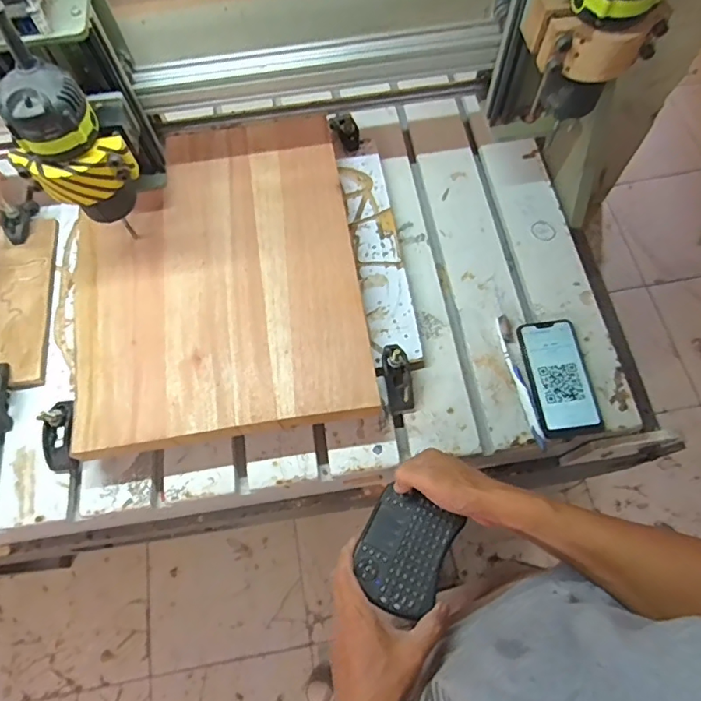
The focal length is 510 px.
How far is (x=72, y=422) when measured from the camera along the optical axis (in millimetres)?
614

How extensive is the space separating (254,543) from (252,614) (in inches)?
6.77

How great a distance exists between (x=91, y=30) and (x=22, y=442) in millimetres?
492

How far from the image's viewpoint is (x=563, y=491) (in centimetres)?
136.2

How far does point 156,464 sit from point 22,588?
1018mm

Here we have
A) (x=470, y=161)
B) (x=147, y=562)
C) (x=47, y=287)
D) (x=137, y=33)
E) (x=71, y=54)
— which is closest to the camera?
(x=71, y=54)

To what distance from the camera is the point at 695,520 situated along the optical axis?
1312 mm

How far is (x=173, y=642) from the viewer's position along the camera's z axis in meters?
1.27

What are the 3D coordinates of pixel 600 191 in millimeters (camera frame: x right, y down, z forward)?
(811, -515, 1644)

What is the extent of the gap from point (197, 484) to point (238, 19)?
85.2cm

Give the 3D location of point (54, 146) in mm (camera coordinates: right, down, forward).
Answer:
(-290, -200, 497)

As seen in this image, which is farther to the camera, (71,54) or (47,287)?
(47,287)

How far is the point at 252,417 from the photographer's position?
0.60m

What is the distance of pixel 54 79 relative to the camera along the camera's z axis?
0.47 meters

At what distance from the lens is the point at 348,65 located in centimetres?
61.5

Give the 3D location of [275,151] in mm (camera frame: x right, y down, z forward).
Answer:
(-111, -294, 748)

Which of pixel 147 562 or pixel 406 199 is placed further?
pixel 147 562

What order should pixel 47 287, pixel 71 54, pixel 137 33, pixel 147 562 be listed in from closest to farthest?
pixel 71 54
pixel 47 287
pixel 137 33
pixel 147 562

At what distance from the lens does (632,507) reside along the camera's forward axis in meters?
1.33

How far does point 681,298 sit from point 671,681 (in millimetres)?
1558

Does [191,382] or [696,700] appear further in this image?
[191,382]

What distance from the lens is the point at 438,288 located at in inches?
28.66

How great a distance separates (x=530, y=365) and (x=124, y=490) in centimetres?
54.2
